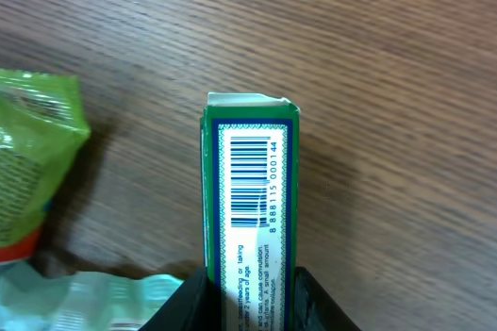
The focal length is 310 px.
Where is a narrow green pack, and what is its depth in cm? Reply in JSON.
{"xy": [249, 123], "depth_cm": 7.2}
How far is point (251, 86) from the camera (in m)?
0.122
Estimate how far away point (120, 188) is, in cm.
13.3
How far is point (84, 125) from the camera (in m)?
0.123
